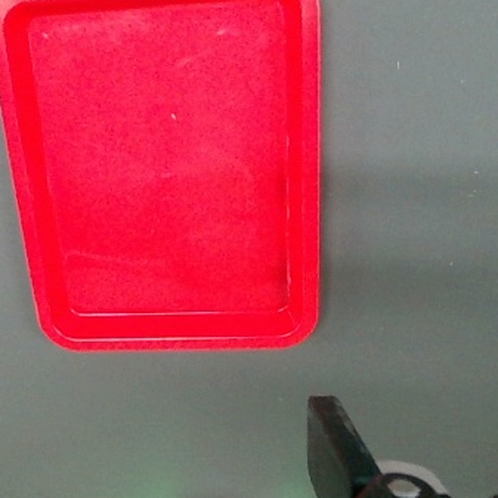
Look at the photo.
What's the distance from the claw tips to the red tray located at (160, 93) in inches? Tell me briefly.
My estimate: 14.7 inches.

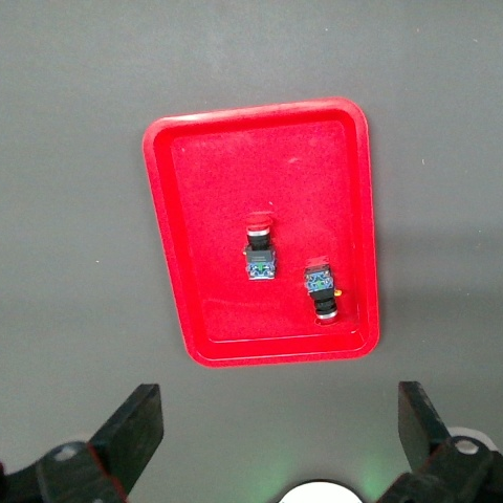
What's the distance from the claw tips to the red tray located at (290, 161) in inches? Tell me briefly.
My estimate: 15.1 inches.

